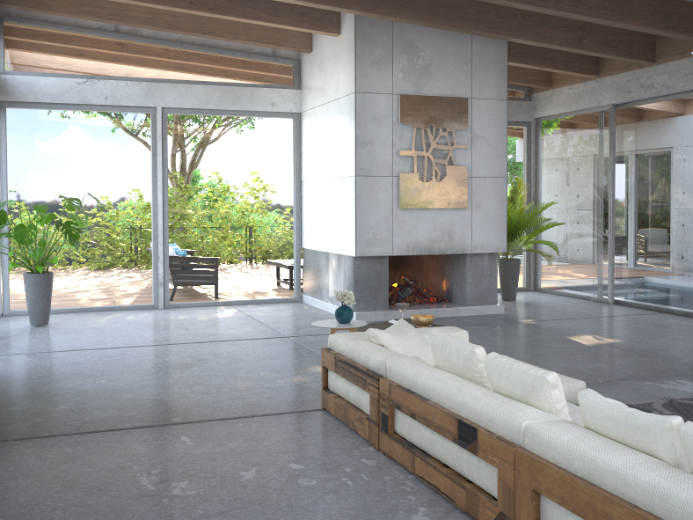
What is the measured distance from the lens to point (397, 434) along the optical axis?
4.23m

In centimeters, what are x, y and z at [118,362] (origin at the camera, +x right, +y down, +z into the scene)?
(-199, 90, 683)

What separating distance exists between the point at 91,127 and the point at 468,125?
15.8ft

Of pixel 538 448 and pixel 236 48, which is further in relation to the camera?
pixel 236 48

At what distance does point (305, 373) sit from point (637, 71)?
6430 millimetres

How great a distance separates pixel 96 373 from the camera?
21.0 ft

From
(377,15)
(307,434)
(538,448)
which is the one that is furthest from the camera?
(377,15)

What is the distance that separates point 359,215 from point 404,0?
8.05 feet

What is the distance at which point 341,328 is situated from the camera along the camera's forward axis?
537 centimetres

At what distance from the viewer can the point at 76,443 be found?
4520mm

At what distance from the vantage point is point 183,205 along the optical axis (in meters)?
10.5

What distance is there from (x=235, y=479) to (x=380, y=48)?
20.7 feet

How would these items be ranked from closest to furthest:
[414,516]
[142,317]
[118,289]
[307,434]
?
[414,516] → [307,434] → [142,317] → [118,289]

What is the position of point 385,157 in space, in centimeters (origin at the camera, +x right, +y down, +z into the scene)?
(46, -122, 917)

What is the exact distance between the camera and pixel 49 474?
4.01 m

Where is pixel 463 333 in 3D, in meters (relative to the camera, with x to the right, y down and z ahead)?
(0.80, 0.50, 5.37)

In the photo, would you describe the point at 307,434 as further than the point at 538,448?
Yes

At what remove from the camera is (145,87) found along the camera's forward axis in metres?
10.2

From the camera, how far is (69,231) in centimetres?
842

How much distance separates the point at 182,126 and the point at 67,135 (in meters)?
1.48

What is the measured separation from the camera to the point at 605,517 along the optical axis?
8.47ft

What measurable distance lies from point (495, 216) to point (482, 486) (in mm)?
6671
